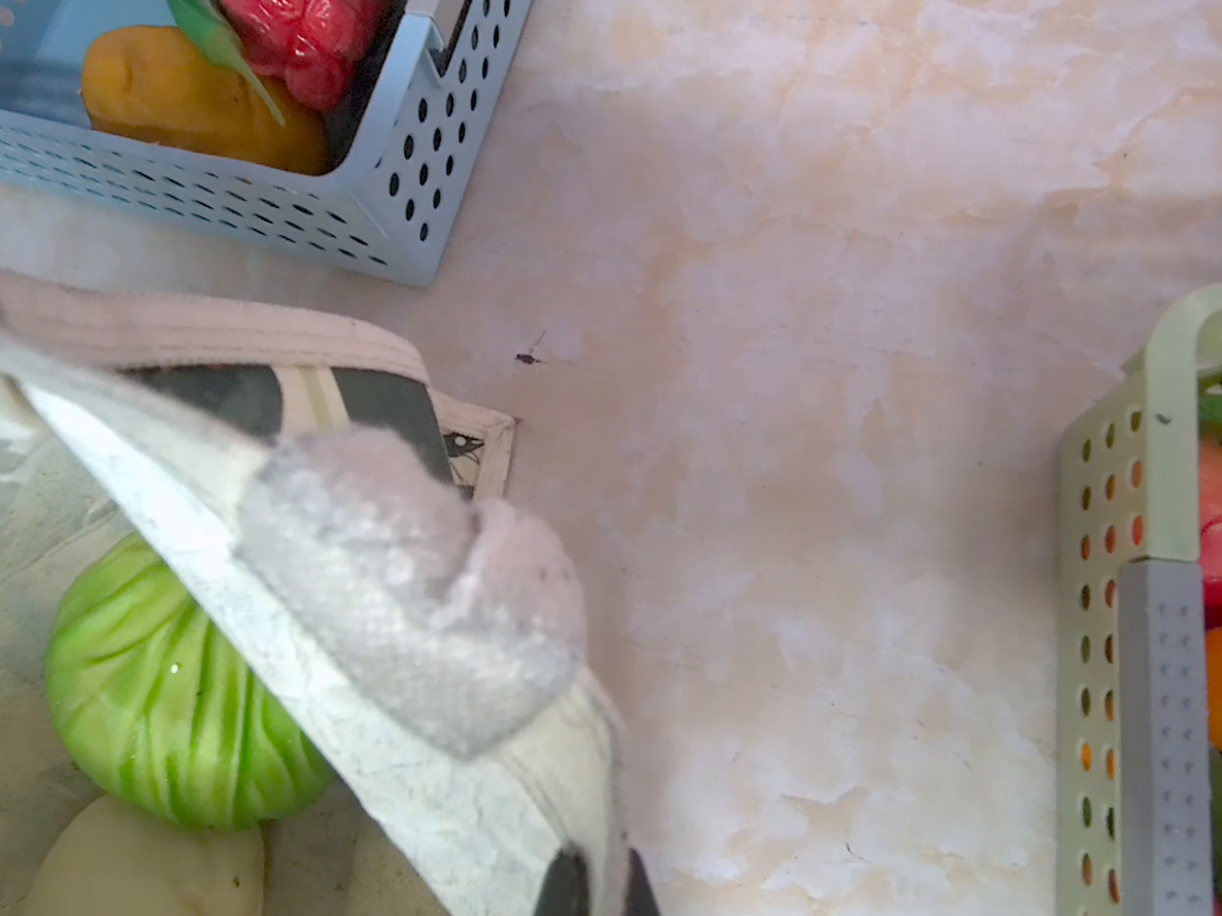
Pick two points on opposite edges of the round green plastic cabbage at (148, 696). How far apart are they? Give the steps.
True size ~ 8.3 cm
Opposite edges: (65, 596), (254, 825)
Apparent size = sqrt((254 - 65)**2 + (825 - 596)**2) = 297 px
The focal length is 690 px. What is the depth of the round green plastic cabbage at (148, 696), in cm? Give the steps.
Distance = focal length * true size / apparent size = 690 * 8.3 / 297 = 19.3 cm
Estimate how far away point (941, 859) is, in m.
0.227
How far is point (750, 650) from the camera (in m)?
0.251
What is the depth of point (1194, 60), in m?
0.264
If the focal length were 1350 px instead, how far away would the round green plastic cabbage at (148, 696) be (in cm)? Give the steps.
Distance = focal length * true size / apparent size = 1350 * 8.3 / 297 = 37.7 cm
